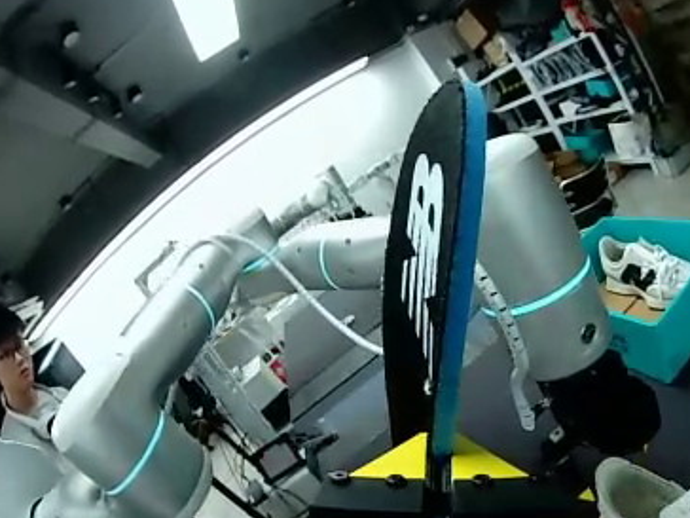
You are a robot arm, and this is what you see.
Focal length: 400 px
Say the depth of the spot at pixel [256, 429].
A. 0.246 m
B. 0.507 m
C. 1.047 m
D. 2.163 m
D.
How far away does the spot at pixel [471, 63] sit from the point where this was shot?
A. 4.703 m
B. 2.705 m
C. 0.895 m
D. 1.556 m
A.
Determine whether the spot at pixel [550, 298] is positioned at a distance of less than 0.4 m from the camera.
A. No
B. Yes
B.
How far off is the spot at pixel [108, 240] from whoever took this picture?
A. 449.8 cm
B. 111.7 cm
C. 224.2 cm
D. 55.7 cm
A.
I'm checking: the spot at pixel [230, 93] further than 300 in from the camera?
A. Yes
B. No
B.
